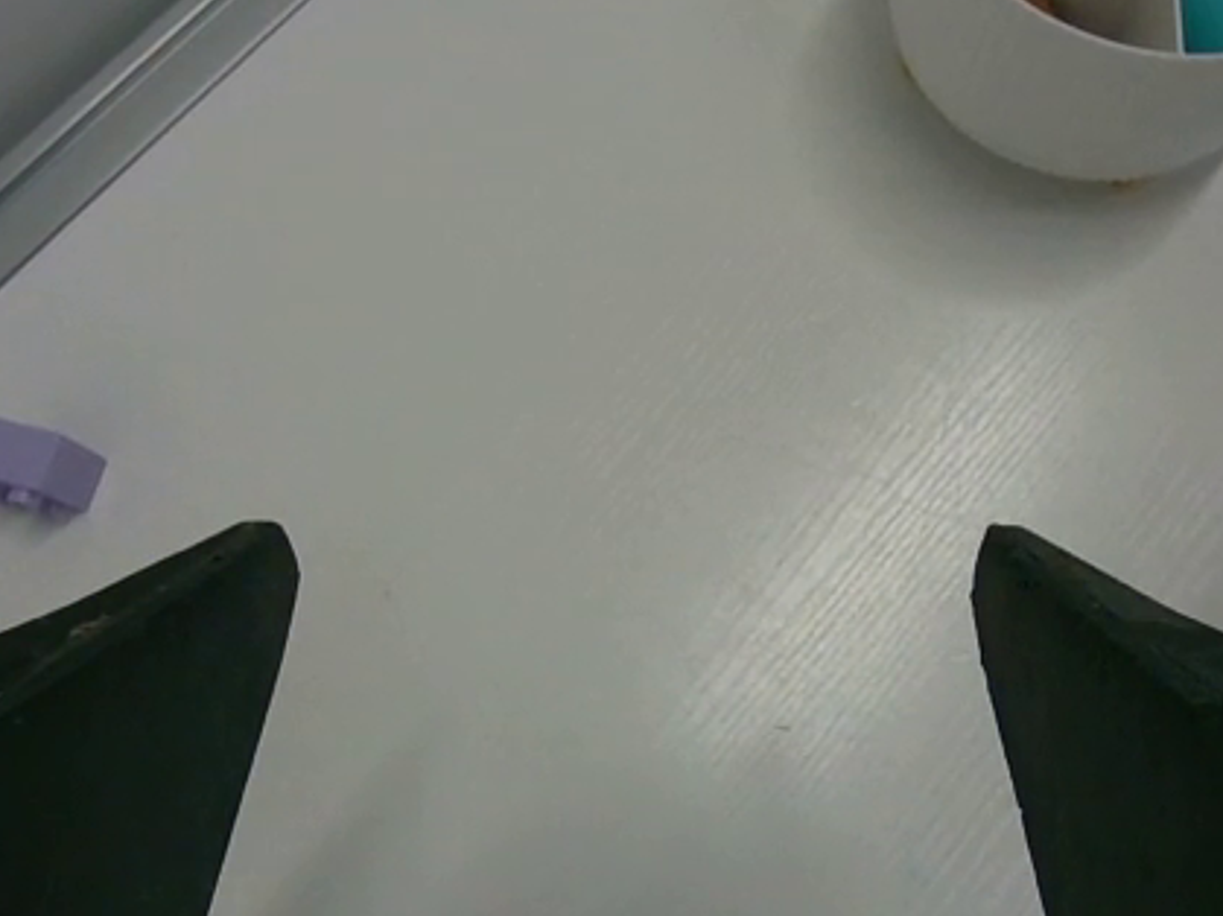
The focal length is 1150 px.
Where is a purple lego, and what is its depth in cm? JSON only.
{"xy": [16, 465], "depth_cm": 34.7}
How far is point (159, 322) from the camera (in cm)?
39.6
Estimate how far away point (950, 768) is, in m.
0.347
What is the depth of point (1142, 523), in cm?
37.0
